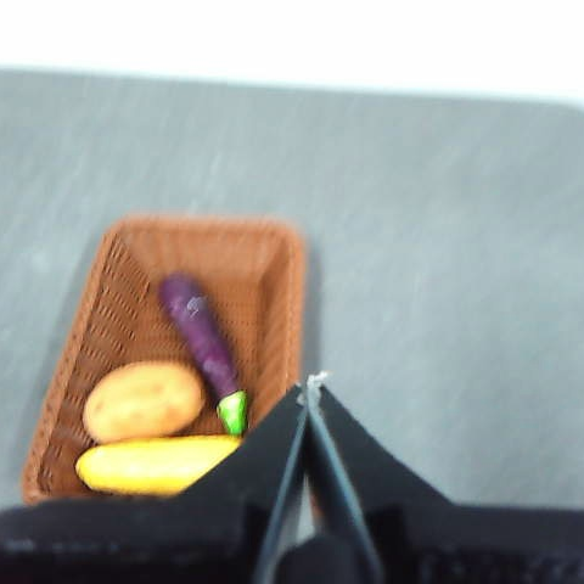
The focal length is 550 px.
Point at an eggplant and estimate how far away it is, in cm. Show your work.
Position in the image: (202, 342)
Edges: (170, 274), (246, 424)
Span in the image = √((246 − 170)² + (424 − 274)²) = 168 px
Real span ≈ 15.7 cm
Depth = focal length × real span / span in the image = 550 × 15.7 / 168 = 51.4 cm
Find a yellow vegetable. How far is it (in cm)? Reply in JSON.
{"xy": [153, 462], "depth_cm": 41.2}
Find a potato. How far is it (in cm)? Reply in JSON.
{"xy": [144, 399], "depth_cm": 42.2}
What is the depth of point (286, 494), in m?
0.092
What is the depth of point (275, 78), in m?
0.794
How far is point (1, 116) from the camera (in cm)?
72.3
